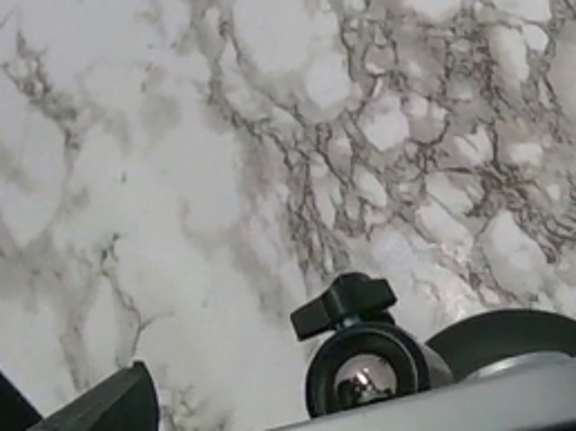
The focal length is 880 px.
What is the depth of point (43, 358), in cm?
42.1
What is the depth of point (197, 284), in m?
0.41
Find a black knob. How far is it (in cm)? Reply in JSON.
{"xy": [353, 300], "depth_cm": 19.5}
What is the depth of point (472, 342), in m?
0.35
